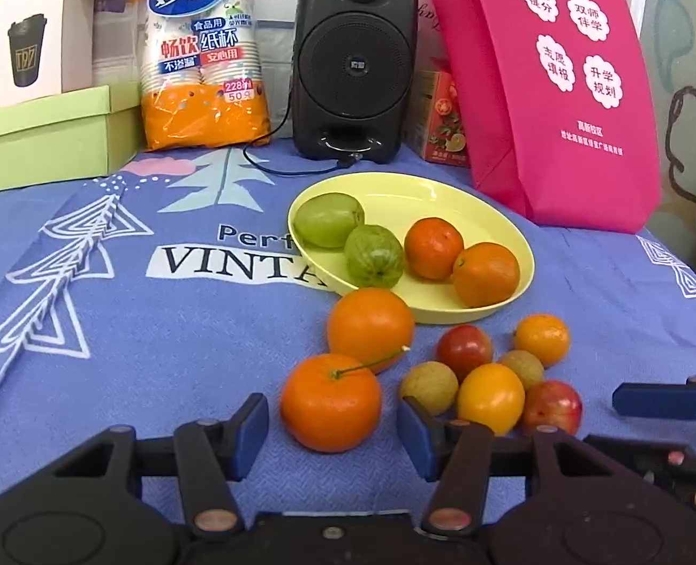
Looking through the camera, pixel <520, 49> is about 33.5 cm away.
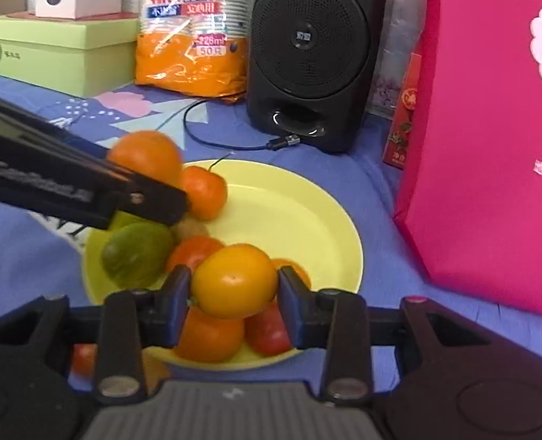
Looking through the camera, pixel <63, 115> is about 38.2 cm away.
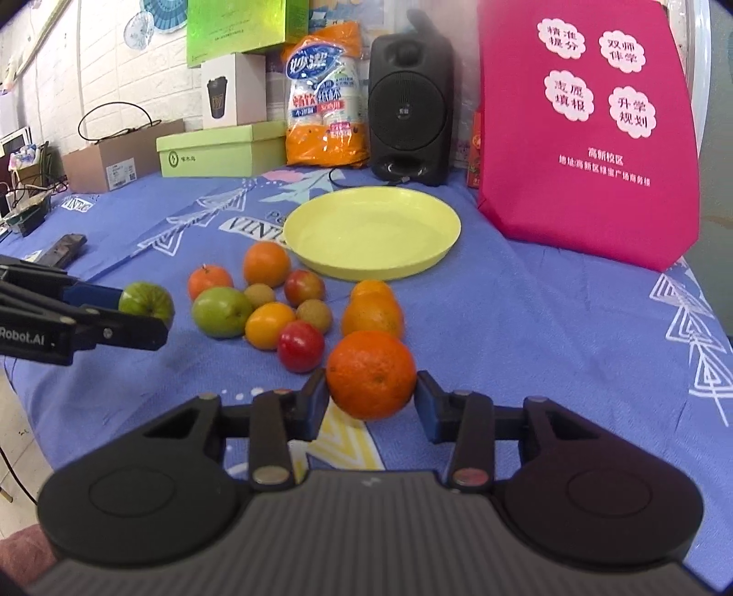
Looking through the camera, pixel <577, 515> is about 4.0 cm away.
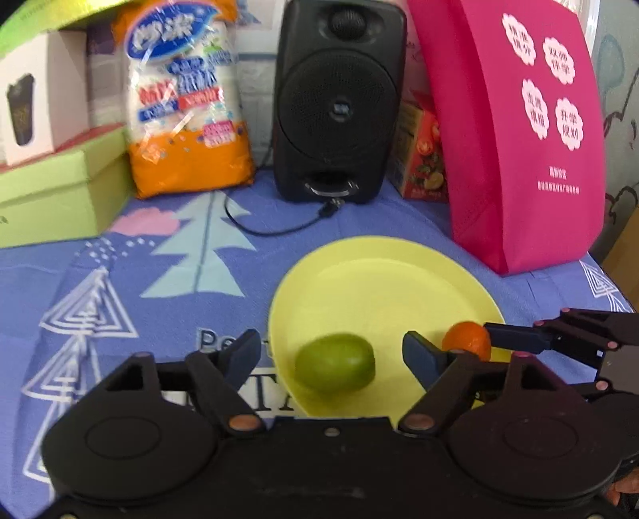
Looking through the camera, pixel <214, 180> is about 30.5 cm away.
